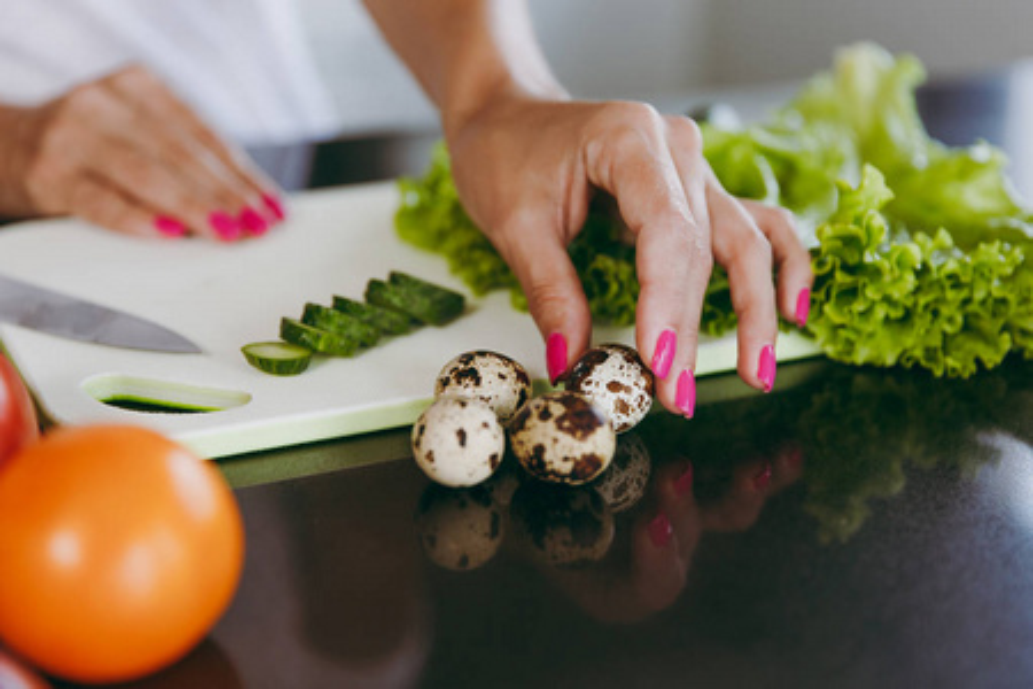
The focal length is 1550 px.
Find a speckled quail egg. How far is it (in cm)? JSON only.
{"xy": [563, 437], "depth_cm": 44.3}
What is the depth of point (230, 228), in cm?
63.8
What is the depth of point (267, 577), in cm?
42.3
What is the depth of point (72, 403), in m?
0.495
